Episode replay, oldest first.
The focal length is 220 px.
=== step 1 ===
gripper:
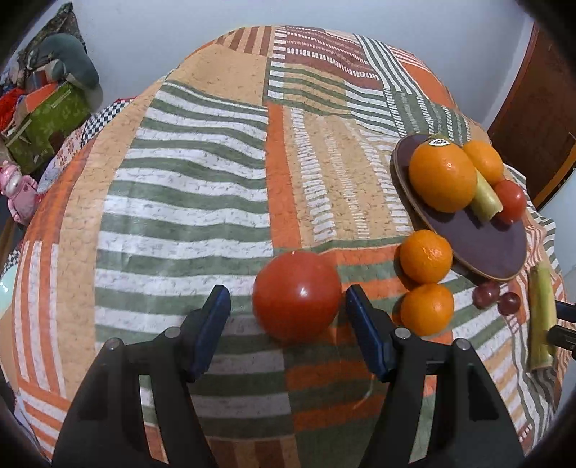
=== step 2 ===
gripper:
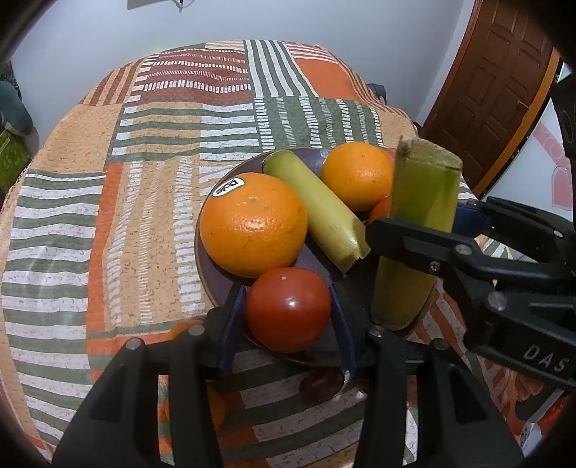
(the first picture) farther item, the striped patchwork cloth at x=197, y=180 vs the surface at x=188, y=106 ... The surface at x=188, y=106.
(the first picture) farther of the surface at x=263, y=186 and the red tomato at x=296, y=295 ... The surface at x=263, y=186.
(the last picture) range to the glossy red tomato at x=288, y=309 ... 93 mm.
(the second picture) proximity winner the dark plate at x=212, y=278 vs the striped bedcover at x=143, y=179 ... The dark plate.
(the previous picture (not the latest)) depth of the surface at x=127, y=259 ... 112 mm.
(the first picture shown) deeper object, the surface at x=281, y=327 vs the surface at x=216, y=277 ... The surface at x=216, y=277.
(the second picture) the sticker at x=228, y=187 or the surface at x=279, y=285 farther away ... The sticker at x=228, y=187.
